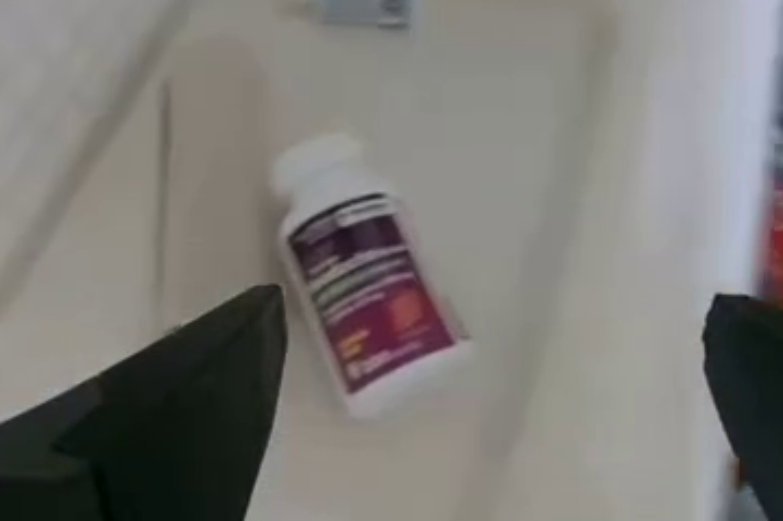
> If the camera-carrying gripper advances 10cm, do the fingertips stop short of the point even with the magenta label? (yes/no)
yes
> Which side should the magenta label be moved toward, right or left in this photo, to come in line with the gripper?
right
